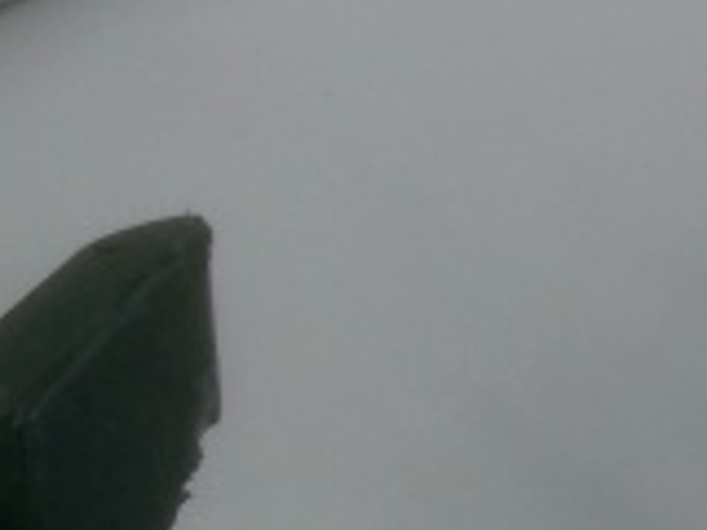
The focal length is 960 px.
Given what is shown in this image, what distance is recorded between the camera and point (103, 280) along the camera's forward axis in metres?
0.09

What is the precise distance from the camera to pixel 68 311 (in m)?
0.08

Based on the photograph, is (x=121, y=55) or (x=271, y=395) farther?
(x=121, y=55)

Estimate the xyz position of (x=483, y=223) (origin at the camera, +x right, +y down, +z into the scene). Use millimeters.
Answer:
(35, -11, 253)

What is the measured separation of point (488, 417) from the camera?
0.22 metres

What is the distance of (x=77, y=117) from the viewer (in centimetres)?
31.0

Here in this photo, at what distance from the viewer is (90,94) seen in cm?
31.6

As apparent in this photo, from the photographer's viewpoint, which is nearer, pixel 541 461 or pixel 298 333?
pixel 541 461

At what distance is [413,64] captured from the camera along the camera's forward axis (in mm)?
300

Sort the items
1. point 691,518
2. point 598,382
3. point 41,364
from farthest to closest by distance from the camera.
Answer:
point 598,382 > point 691,518 > point 41,364

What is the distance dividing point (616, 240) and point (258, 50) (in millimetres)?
139

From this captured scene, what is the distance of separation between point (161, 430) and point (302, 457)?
5.45 inches

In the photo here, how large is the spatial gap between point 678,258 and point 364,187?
8.8 centimetres

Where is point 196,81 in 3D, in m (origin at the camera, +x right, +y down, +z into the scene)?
(-0.048, -0.058, 0.311)

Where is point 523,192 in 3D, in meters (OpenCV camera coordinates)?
(0.047, -0.020, 0.258)

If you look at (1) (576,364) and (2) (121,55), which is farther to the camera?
(2) (121,55)

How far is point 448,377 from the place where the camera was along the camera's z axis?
22.6 centimetres

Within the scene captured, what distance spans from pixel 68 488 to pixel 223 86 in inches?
9.74

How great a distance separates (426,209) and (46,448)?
197 mm

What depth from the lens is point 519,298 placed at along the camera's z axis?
0.24 meters

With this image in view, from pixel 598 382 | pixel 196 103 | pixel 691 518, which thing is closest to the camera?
pixel 691 518

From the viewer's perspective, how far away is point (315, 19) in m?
0.32
